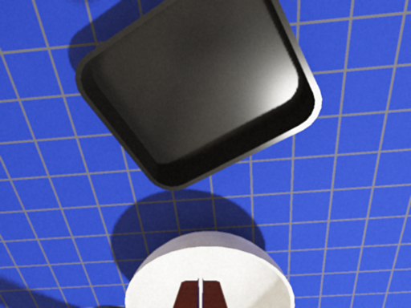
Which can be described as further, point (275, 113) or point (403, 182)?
point (403, 182)

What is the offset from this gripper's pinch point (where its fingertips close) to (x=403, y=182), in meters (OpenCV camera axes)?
(0.201, -0.019, 0.210)

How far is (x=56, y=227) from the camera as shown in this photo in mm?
359

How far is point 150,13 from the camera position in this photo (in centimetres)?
22.6

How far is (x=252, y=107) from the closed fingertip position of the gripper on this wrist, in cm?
19.8

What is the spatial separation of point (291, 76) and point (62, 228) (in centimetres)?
28.9

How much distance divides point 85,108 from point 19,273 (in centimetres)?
24.5

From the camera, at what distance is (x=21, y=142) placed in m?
0.310

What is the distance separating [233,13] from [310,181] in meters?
0.177

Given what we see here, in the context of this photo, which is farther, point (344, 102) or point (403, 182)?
point (403, 182)

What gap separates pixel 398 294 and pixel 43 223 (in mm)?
435

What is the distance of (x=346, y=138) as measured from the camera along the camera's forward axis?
0.990 feet

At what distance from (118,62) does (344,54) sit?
0.187m

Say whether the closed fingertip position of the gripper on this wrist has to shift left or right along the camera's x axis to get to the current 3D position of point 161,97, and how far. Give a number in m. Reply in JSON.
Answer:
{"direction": "left", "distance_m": 0.037}

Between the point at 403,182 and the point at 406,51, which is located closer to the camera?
the point at 406,51

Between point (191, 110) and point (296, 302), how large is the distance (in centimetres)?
29.1

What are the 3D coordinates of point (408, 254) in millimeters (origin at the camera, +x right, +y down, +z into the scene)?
(233, 116, 371)

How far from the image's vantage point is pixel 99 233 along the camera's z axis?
362 mm

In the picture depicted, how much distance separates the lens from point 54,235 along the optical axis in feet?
1.198

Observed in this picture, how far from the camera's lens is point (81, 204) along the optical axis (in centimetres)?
34.4

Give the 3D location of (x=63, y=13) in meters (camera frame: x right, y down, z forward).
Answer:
(-0.112, -0.111, 0.254)

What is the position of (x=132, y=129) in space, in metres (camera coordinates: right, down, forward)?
(-0.067, -0.023, 0.298)

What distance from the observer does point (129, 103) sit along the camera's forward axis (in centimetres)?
28.6

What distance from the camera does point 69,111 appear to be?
0.293 m
